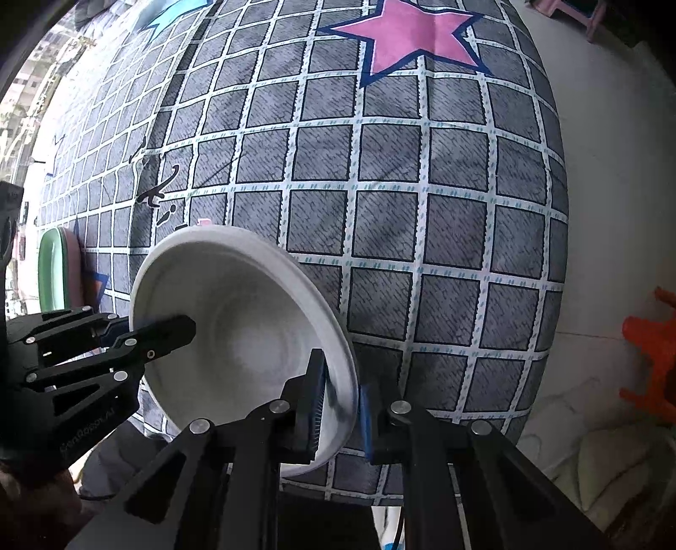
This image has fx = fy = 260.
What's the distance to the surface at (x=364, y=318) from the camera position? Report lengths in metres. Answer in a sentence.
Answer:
In camera coordinates, the surface at (x=364, y=318) has a depth of 0.143 m.
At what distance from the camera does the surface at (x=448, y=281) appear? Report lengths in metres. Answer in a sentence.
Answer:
The distance from the camera to the surface at (x=448, y=281) comes out to 0.131 m.
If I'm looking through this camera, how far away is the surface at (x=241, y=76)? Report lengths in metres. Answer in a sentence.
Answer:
From the viewpoint of this photo, the surface at (x=241, y=76) is 0.137 m away.
